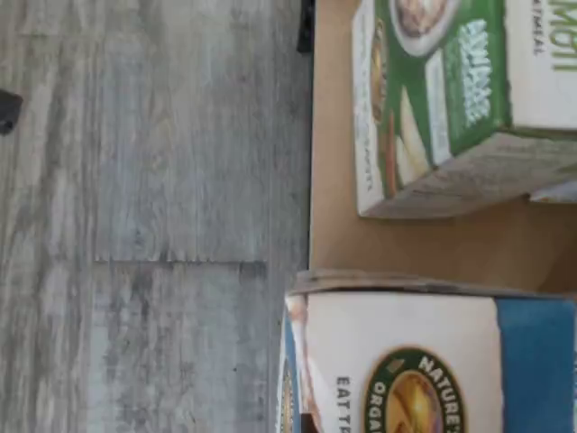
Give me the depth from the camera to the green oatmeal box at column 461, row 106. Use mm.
I'd estimate 168 millimeters.
